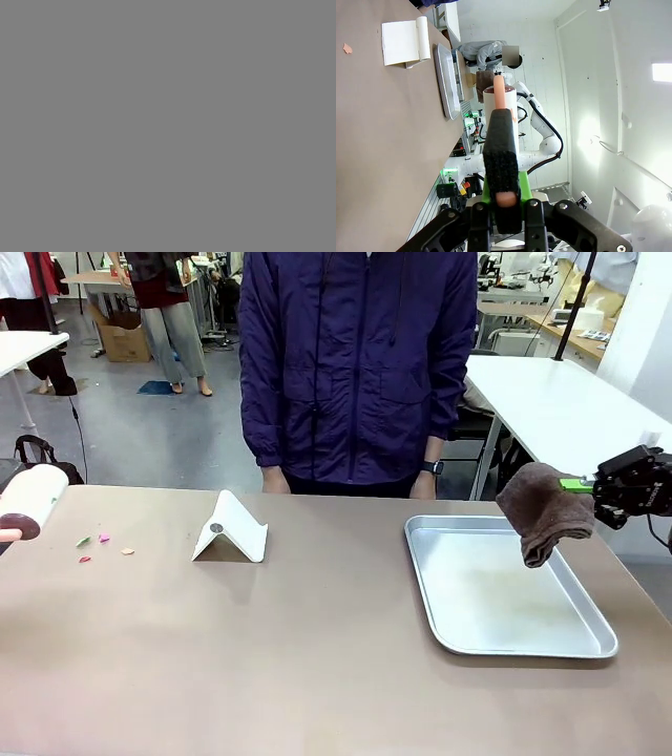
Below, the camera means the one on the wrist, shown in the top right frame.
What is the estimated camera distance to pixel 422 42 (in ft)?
1.199

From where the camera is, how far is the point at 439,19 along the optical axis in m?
1.350

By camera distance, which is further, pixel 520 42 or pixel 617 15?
pixel 520 42

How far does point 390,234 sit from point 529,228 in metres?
0.323

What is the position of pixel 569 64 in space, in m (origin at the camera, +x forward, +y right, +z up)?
(3.575, 1.267, 1.459)

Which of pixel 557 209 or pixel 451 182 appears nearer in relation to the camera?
pixel 557 209

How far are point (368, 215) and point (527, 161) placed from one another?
959 millimetres

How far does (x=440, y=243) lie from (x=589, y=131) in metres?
3.645

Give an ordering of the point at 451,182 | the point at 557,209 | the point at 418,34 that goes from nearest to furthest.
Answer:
1. the point at 557,209
2. the point at 418,34
3. the point at 451,182

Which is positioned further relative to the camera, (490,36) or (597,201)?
(490,36)

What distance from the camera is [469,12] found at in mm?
3156

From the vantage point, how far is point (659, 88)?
156.7 cm

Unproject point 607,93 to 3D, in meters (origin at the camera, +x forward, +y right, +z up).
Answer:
(2.566, 1.521, 0.649)

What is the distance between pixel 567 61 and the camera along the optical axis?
11.829 feet

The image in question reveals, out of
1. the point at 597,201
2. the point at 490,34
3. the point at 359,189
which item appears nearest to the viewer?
the point at 359,189

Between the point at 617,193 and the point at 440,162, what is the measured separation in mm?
2985

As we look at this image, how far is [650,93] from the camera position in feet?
5.689

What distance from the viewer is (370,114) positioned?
0.281 meters

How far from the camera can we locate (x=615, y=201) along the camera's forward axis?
2723 millimetres

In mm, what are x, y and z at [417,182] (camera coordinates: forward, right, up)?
(445, -234, -122)

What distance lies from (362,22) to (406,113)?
10.17 inches

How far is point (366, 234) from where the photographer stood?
0.204m

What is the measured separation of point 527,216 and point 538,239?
1.8 centimetres
